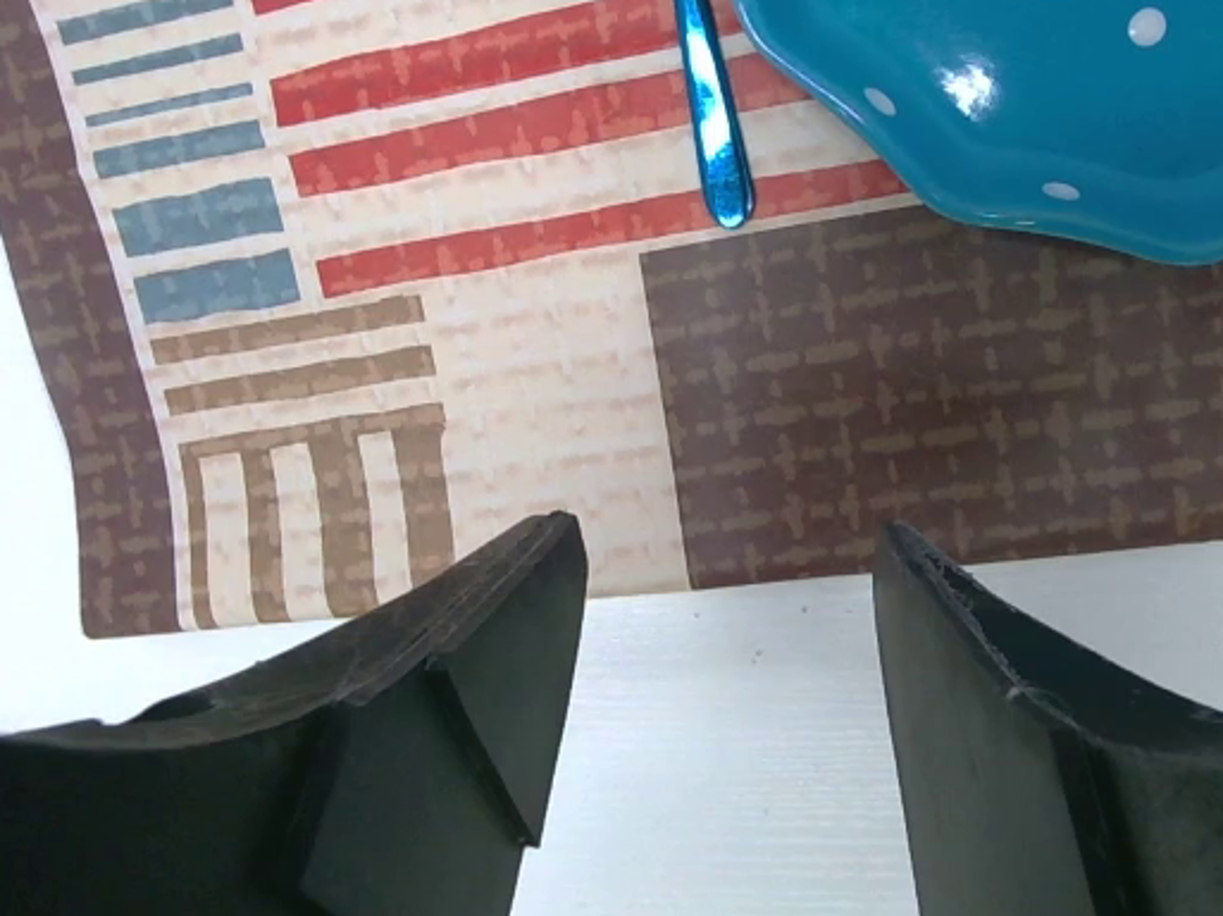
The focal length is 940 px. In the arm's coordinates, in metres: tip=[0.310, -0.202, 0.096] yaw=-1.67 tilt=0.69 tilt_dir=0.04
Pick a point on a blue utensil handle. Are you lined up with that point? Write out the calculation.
Blue utensil handle: pixel (704, 65)
Where the gripper would land if lowered vertically: (769, 429)
Error right in the picture ≈ -0.015 m
Error up in the picture ≈ 0.084 m
Picture right, in the arm's axes = (cos(yaw), sin(yaw)) = (cos(-1.67), sin(-1.67)) = (-0.099, -0.995)
Picture up, in the arm's axes = (-sin(yaw), cos(yaw)) = (0.995, -0.099)
Move = error right × picture right + error up × picture up = -0.015 × (-0.099, -0.995) + 0.084 × (0.995, -0.099) = (0.085, 0.007) m
Target = tip + move = (0.310, -0.202) + (0.085, 0.007) = (0.395, -0.195) m
Length of the move = √(0.085² + 0.007²) = 0.085 m
Lined up (within 0.02 m)? 0.085 ≥ 0.02, so no
